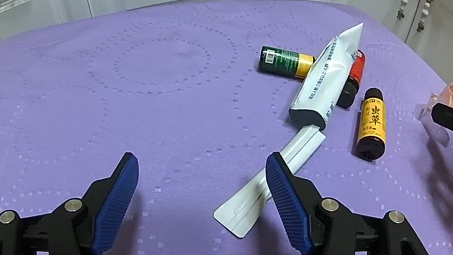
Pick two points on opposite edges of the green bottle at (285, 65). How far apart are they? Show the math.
Actual size ≈ 2.6 cm
Edge pixels: (283, 77), (288, 50)
Size in pixels = √((288 - 283)² + (77 - 50)²) = 27 px
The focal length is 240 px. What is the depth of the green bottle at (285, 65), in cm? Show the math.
Depth = focal length × actual size / size in pixels = 240 × 2.6 / 27 = 23.1 cm
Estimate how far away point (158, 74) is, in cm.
23.7
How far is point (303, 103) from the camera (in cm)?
16.9
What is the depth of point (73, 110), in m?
0.202
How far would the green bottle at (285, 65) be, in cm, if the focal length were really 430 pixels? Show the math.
Depth = focal length × actual size / size in pixels = 430 × 2.6 / 27 = 41.4 cm
